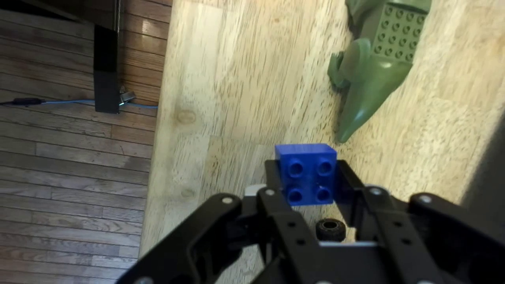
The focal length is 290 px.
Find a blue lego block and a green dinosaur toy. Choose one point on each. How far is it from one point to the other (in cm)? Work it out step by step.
Blue lego block: at (307, 174), depth ≈ 16.0 cm
Green dinosaur toy: at (375, 83), depth ≈ 20.6 cm
Difference in the image plane ≈ 8.2 cm
Depth difference = 20.6 - 16.0 = 4.6 cm
Distance = sqrt(difference in the image plane^2 + depth difference^2) = sqrt(8.2^2 + 4.6^2) = 9.4 cm
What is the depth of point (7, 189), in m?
1.13
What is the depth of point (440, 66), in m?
0.26
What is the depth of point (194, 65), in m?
0.23
